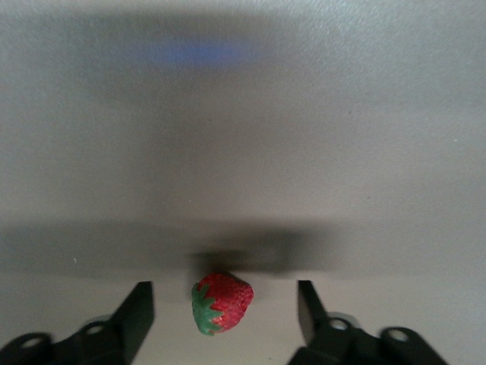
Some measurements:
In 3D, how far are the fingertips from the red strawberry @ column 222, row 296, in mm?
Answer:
The gap between the jaw tips and the red strawberry @ column 222, row 296 is about 6 millimeters.
